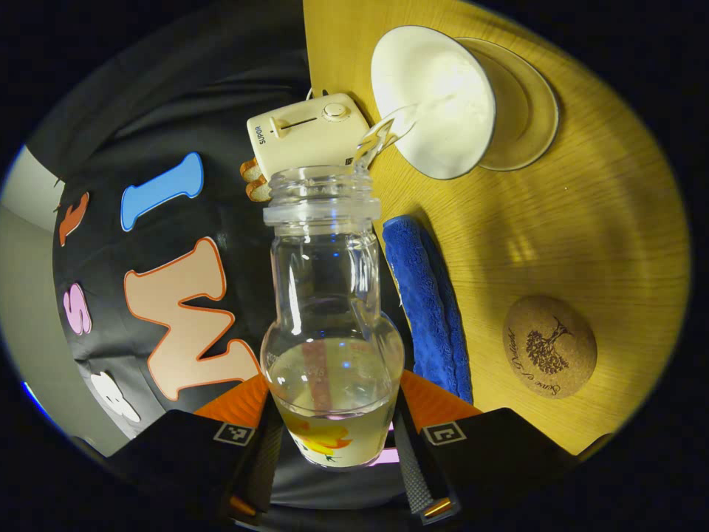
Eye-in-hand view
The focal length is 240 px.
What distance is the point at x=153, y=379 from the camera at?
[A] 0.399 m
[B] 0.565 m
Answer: A
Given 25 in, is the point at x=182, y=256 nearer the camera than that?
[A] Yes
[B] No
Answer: A
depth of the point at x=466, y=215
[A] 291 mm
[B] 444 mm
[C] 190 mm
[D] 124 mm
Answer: C
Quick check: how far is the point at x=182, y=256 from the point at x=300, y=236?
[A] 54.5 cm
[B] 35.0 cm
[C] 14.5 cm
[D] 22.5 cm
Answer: A
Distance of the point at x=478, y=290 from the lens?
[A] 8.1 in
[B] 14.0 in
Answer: A
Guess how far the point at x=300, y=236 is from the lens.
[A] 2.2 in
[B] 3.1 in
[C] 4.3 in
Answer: B
